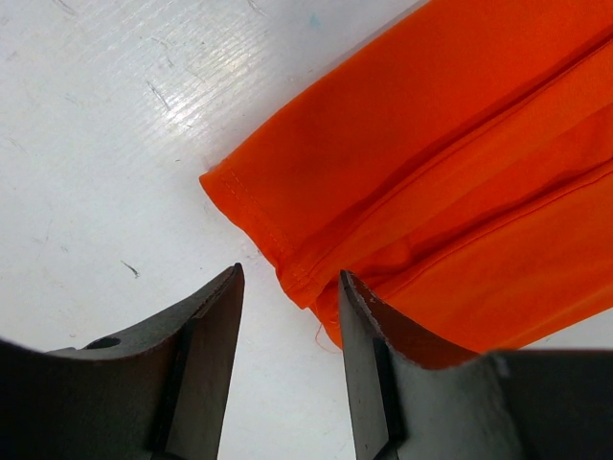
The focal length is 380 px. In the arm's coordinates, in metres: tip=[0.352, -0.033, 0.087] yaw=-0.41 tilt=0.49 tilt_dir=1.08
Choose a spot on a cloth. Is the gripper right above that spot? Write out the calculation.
Cloth: at (439, 170)
Going straight down, the gripper lands at: (290, 222)
Offset right in the picture ≈ 0.079 m
Offset up in the picture ≈ 0.028 m
Picture right, in the arm's axes = (cos(yaw), sin(yaw)) = (cos(-0.41), sin(-0.41)) = (0.917, -0.399)
Picture up, in the arm's axes = (-sin(yaw), cos(yaw)) = (0.399, 0.917)
Move = offset right × picture right + offset up × picture up = 0.079 × (0.917, -0.399) + 0.028 × (0.399, 0.917) = (0.084, -0.006) m
Target = tip + move = (0.352, -0.033) + (0.084, -0.006) = (0.436, -0.039) m
Length of the move = √(0.084² + (-0.006)²) = 0.084 m
Lined up (within 0.02 m)? 0.084 ≥ 0.02, so no
